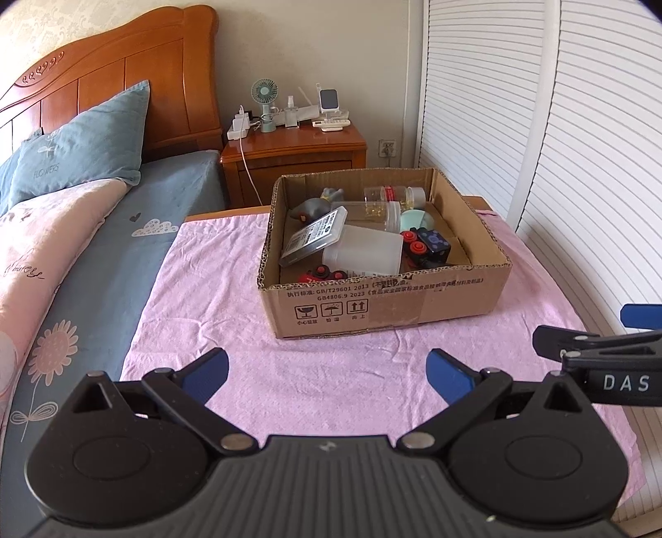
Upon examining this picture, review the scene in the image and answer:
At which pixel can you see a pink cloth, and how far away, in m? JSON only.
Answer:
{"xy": [331, 373], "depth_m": 0.288}

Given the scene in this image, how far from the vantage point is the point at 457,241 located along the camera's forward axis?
39.4 centimetres

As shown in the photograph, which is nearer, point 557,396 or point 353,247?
point 557,396

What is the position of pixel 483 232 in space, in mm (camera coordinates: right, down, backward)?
(183, -53, -325)

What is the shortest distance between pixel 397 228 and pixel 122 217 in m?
0.734

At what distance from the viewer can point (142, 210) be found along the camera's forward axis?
0.721 meters

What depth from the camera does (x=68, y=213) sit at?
557 mm

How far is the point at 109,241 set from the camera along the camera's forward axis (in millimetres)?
624

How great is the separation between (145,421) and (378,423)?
226 millimetres

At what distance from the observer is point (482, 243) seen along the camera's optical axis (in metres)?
0.328

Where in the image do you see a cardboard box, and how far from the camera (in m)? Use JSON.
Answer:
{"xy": [393, 306], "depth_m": 0.292}

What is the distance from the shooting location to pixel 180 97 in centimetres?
88.8

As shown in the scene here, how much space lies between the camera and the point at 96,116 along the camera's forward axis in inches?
29.08

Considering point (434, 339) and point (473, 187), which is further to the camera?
point (473, 187)

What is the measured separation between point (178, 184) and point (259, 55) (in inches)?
26.12

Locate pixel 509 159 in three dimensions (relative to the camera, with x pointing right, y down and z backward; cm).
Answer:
(49.4, -31.8, -68.1)

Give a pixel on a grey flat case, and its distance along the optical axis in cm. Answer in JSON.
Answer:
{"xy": [315, 240], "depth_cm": 33.1}

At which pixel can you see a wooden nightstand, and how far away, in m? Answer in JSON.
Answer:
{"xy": [294, 153], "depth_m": 0.915}

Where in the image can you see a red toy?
(323, 273)

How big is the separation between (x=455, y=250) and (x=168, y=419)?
38.4cm

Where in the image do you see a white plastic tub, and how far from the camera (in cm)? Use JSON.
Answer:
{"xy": [364, 253], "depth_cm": 32.6}

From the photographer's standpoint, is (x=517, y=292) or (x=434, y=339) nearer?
(x=434, y=339)

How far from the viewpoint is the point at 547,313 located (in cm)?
31.4
